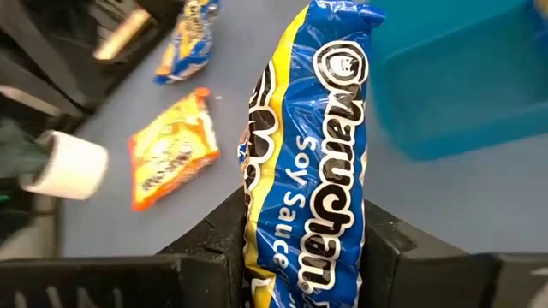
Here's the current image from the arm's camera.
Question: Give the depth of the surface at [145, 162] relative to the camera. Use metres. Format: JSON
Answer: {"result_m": 0.348}

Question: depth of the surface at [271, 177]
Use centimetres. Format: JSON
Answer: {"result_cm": 7.3}

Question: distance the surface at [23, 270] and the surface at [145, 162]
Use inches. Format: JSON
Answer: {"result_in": 13.3}

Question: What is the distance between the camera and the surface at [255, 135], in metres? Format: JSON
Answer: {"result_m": 0.078}

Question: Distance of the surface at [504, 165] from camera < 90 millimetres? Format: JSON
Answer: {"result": false}

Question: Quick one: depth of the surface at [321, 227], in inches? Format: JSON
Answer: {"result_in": 2.7}

